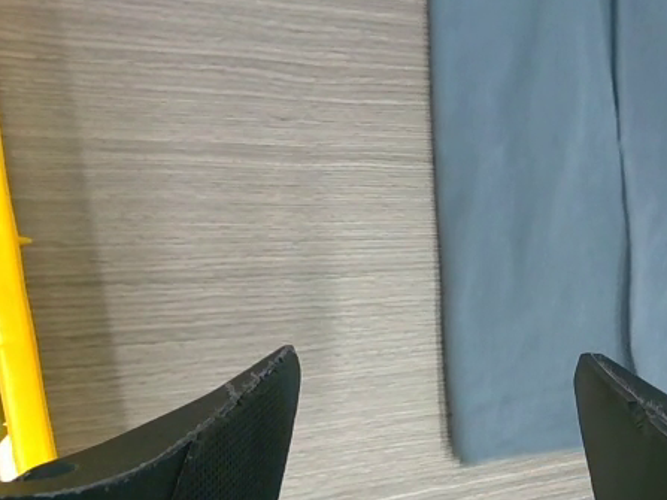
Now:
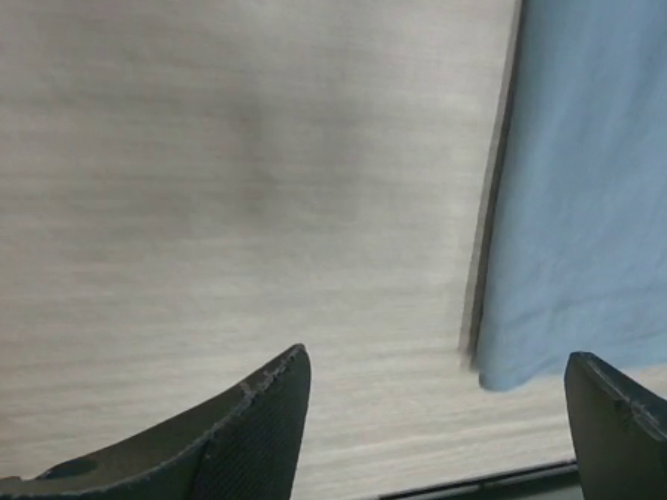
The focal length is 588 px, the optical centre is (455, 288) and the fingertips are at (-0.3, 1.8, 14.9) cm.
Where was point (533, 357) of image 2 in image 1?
[492, 438]
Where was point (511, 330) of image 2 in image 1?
[472, 417]
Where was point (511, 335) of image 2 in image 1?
[473, 421]
